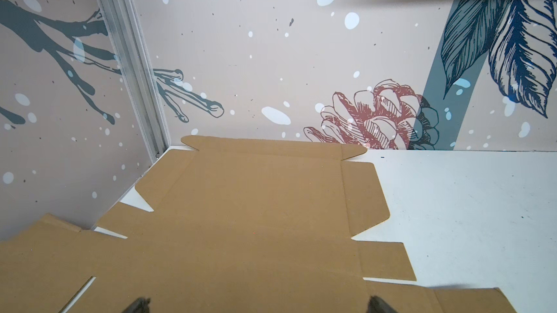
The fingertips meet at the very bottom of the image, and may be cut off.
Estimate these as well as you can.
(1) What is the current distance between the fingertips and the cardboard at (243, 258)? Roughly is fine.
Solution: Something like 6 inches.
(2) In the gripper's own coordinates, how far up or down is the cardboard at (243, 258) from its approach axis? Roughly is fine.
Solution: Shift 4 inches down.
